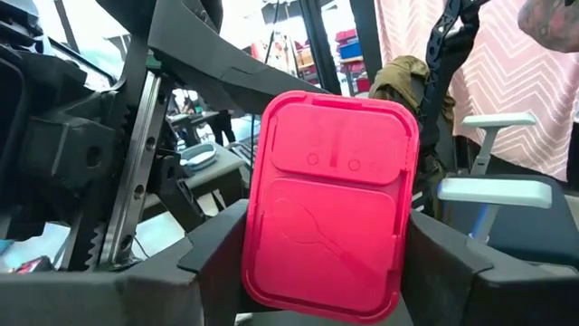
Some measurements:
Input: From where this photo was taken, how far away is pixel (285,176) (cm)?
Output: 8.8 cm
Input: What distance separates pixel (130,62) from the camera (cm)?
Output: 12.4 cm
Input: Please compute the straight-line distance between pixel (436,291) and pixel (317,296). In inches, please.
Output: 1.2 in
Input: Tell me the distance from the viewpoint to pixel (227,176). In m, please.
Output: 0.985 m
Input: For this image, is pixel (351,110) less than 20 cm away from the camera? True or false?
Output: True
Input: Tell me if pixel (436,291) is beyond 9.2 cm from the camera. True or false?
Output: False
